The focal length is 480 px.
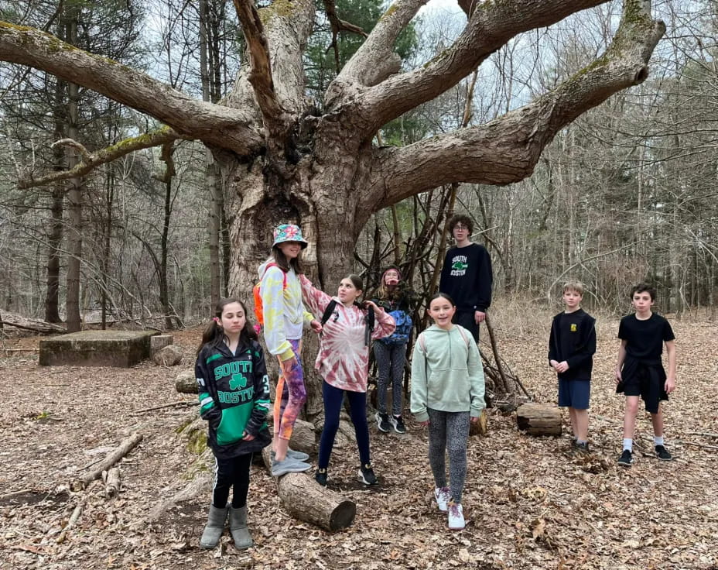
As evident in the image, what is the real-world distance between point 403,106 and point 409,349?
8.32ft

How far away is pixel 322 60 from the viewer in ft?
36.9

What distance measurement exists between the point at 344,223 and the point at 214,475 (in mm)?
2245

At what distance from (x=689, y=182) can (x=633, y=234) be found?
778cm

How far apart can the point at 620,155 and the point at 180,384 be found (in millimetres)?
14287

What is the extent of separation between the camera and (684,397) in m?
6.36

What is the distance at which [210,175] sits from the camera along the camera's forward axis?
11023 mm

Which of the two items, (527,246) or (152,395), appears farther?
(527,246)

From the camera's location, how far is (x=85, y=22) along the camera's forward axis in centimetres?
1088

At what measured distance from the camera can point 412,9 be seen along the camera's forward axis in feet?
18.4

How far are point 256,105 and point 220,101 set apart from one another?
677 mm

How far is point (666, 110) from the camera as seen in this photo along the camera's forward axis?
9.22m

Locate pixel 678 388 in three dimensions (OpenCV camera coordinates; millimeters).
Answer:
(4563, 1473, 6887)

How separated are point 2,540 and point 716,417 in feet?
21.8

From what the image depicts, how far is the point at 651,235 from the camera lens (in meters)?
16.9

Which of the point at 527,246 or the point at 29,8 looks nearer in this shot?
the point at 29,8

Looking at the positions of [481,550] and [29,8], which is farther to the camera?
[29,8]

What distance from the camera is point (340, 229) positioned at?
419cm

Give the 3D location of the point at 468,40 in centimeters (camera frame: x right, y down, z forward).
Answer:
(82, -183, 362)

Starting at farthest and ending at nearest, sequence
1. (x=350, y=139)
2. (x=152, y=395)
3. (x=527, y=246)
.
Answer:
(x=527, y=246), (x=152, y=395), (x=350, y=139)

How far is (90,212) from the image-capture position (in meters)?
11.9

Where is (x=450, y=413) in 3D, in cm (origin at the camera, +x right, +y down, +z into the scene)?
(57, 80, 301)

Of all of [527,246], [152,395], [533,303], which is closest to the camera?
[152,395]
